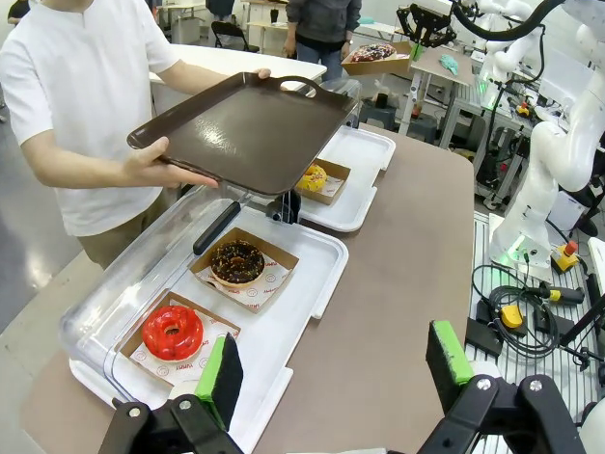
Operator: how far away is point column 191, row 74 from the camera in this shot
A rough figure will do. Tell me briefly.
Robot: Close to 74 centimetres.
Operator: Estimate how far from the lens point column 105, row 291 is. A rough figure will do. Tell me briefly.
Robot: Estimated at 35 centimetres.
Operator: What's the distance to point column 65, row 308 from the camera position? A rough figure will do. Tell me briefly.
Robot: I'd estimate 139 centimetres.
